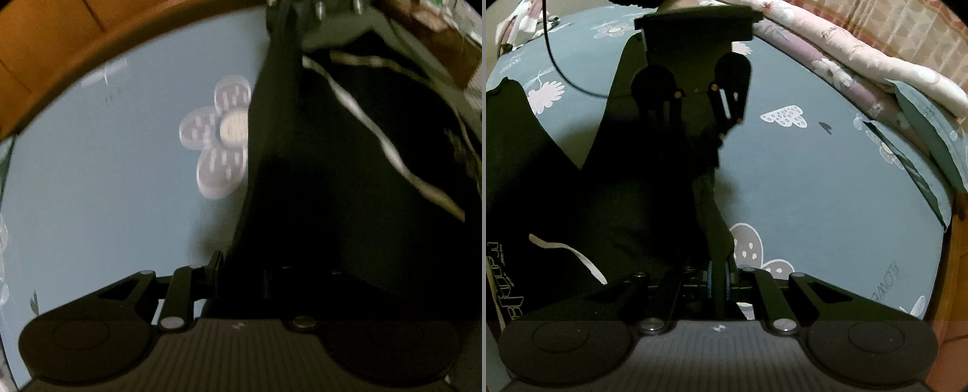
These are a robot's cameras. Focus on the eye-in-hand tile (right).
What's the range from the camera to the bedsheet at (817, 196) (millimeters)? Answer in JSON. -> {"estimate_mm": 365}
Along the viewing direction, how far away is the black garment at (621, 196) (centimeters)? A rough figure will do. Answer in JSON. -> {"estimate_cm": 28}
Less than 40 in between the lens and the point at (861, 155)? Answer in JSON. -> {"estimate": true}
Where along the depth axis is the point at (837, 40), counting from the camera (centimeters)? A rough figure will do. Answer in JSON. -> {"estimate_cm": 53}
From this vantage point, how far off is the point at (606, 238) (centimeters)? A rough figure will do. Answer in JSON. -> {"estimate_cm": 25}
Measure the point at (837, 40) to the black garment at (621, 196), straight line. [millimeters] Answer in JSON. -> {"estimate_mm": 814}
